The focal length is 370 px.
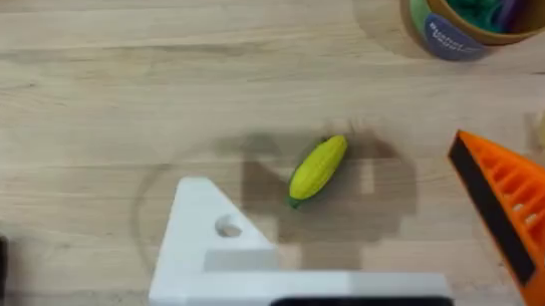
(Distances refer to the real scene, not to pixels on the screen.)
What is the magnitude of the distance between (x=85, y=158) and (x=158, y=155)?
8.3 cm

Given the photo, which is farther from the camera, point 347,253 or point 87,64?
point 87,64

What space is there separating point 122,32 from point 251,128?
0.197 metres

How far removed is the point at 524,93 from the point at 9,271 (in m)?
0.606

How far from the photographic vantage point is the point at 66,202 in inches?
16.08

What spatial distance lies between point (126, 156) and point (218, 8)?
20.7cm

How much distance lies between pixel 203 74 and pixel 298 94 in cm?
11.5

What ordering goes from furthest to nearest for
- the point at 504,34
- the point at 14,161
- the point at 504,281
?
1. the point at 14,161
2. the point at 504,281
3. the point at 504,34

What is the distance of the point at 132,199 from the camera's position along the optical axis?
408 mm

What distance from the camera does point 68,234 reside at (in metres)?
0.402

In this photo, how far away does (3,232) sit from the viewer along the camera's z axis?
405 millimetres

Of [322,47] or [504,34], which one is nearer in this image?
[504,34]

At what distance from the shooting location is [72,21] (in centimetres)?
44.5

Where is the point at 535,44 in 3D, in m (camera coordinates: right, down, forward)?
(0.311, -0.128, 0.427)

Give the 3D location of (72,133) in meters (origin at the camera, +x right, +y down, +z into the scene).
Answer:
(-0.230, -0.022, 0.424)

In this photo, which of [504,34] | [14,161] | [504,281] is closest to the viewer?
[504,34]

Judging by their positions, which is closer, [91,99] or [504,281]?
[504,281]

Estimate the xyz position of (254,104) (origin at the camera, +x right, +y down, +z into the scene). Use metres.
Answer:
(-0.021, -0.056, 0.423)

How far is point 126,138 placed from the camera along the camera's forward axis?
42.1 centimetres

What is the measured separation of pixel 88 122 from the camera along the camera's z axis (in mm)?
425

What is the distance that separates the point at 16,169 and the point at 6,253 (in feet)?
0.304

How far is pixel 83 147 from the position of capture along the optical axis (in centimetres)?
42.1

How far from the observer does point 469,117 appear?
41.5 cm
